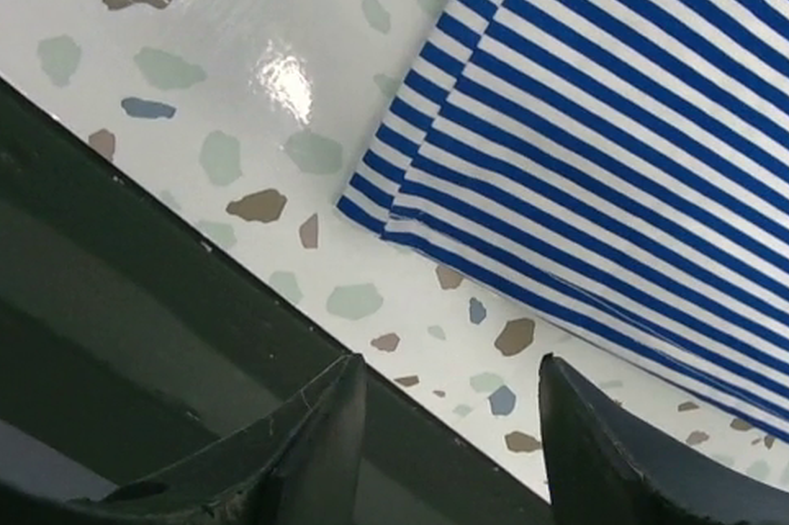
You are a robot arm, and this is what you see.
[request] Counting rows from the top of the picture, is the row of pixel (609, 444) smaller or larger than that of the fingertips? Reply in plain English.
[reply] The row number is larger for pixel (609, 444).
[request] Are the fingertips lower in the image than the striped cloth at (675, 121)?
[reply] Yes.
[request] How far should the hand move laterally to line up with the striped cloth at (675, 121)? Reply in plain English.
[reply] Close to 0.078 metres to the right.
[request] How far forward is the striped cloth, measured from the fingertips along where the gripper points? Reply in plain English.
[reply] Close to 0.110 metres.
